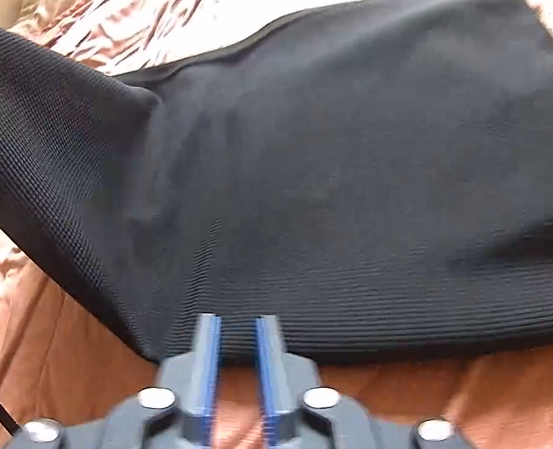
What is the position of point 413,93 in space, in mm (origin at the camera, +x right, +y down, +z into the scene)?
(74, -69, 187)

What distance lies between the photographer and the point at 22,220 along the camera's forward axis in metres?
0.157

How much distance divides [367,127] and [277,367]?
0.141 metres

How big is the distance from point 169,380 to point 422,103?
17.3 centimetres

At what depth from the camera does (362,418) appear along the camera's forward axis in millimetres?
72

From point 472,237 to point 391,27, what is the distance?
157mm

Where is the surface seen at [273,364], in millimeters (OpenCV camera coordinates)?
(0, 35, 91)

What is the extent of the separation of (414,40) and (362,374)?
188 mm

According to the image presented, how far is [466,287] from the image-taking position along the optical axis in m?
0.127

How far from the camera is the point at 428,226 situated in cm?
14.7

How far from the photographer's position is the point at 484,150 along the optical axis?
0.498 ft

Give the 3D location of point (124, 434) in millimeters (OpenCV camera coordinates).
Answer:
(-28, 40, 60)

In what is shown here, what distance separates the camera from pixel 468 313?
121 millimetres

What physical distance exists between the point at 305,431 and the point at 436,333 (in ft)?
0.236

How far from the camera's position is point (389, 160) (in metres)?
0.175

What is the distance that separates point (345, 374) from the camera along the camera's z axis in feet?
0.471

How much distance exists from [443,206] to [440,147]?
0.033 m

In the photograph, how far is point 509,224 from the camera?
12.8 centimetres
